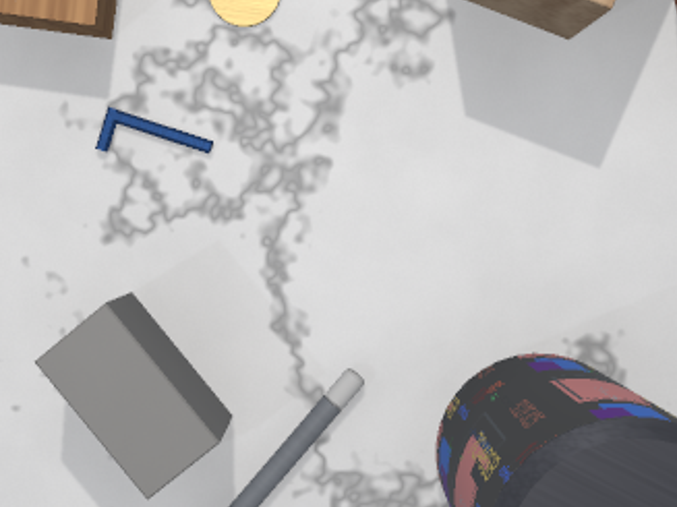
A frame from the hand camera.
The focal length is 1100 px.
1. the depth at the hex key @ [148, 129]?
Approximately 36.2 centimetres
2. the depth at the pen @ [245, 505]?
Approximately 36.3 centimetres
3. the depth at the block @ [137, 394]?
Approximately 32.3 centimetres
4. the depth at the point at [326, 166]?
Approximately 36.7 centimetres
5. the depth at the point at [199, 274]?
Approximately 36.8 centimetres
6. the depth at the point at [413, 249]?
Approximately 36.8 centimetres
